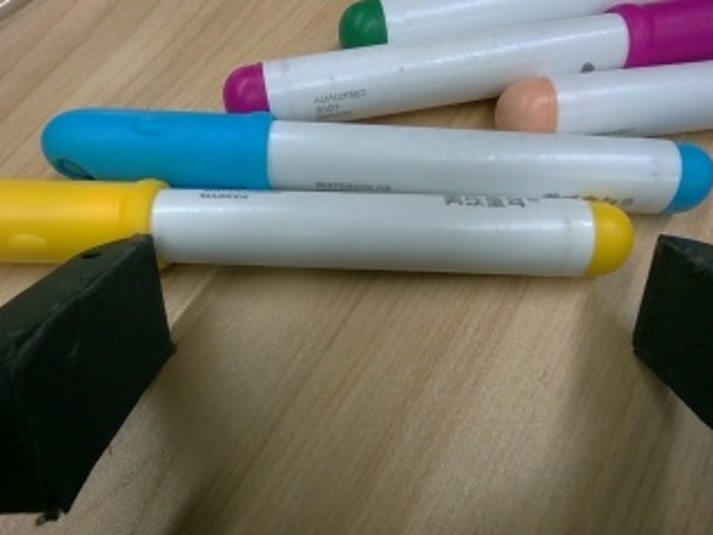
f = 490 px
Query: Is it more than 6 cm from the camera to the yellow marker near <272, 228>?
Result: Yes.
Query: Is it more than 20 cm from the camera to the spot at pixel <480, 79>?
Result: No.
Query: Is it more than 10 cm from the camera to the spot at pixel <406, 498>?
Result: No.
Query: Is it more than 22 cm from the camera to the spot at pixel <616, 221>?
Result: No.
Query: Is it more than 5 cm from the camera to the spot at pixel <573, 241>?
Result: Yes.
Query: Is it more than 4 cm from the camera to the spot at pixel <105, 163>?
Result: Yes.
